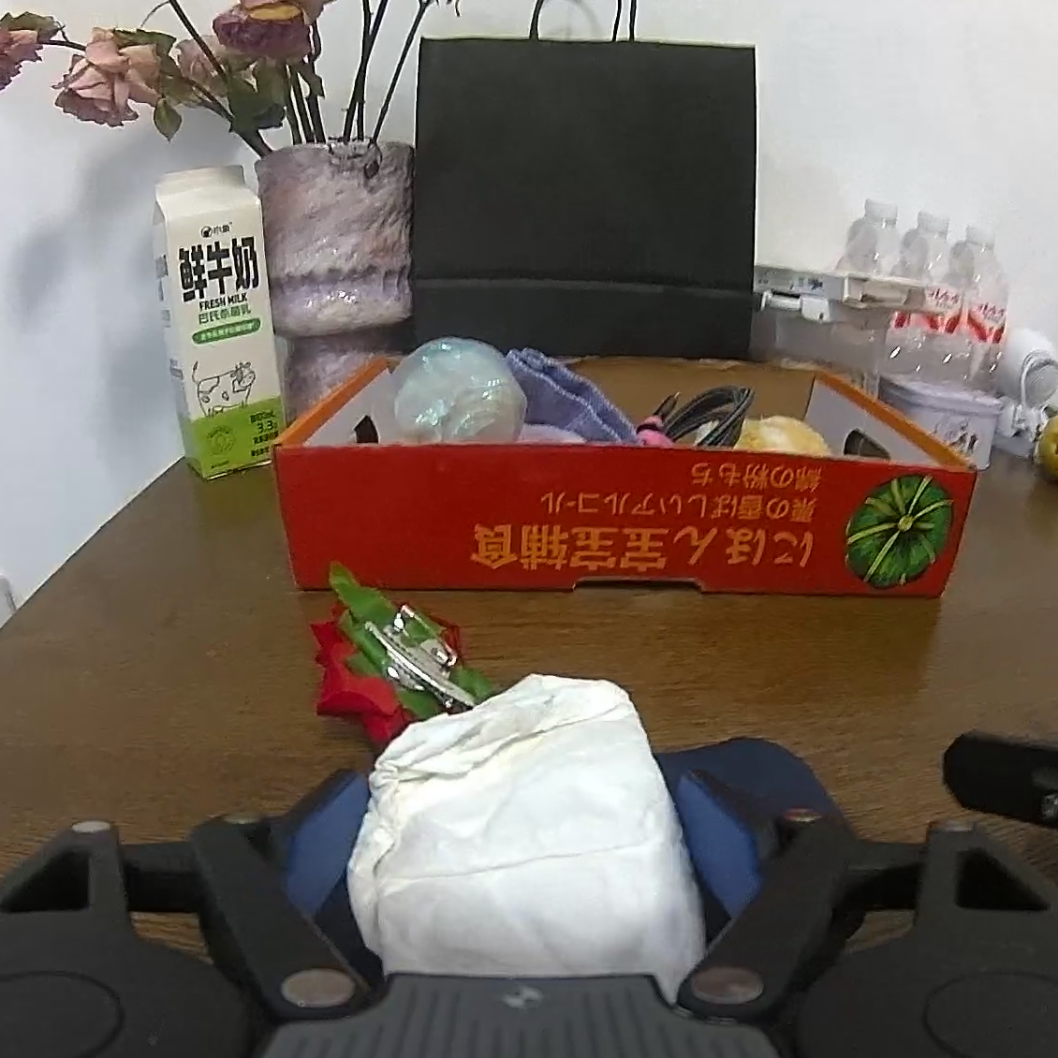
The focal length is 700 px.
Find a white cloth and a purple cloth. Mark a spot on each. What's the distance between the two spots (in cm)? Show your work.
White cloth: pixel (521, 844), depth ~ 12.5 cm
Purple cloth: pixel (563, 401), depth ~ 33.5 cm
Offset in the image plane ~ 14.9 cm
Depth offset = 33.5 - 12.5 = 21.0 cm
Total distance = sqrt(offset in the image plane**2 + depth offset**2) = sqrt(14.9**2 + 21.0**2) = 25.7 cm
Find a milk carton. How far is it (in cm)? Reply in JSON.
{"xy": [209, 223], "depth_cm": 38.8}
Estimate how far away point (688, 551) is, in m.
0.300
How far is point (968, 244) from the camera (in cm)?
51.4
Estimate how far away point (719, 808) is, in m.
0.120
